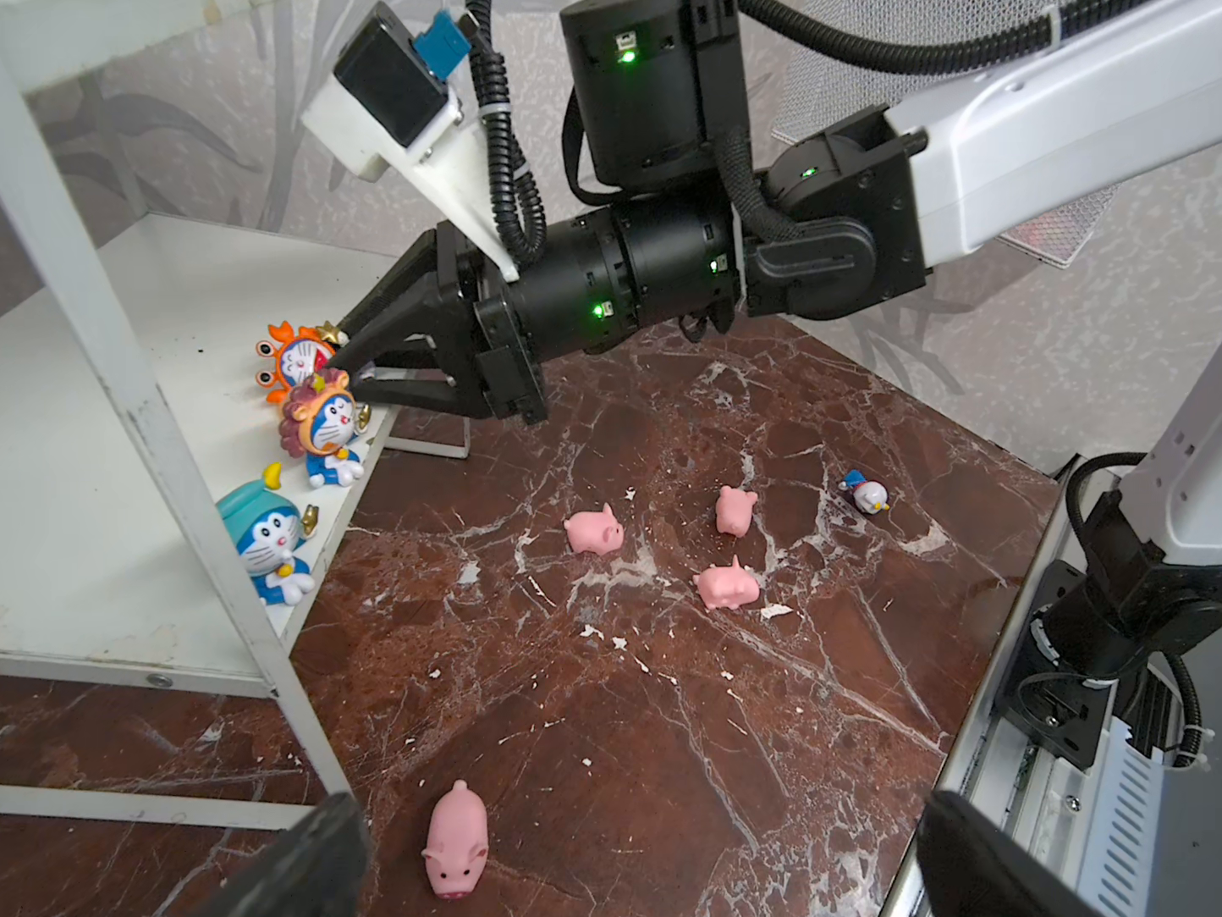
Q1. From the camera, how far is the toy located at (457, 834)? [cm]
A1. about 30 centimetres

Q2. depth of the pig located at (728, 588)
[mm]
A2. about 447 millimetres

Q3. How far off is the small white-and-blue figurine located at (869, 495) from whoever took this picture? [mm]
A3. about 553 millimetres

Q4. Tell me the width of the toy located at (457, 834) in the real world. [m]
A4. about 0.03 metres

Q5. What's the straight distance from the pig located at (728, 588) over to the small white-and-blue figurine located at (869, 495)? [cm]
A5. about 20 centimetres

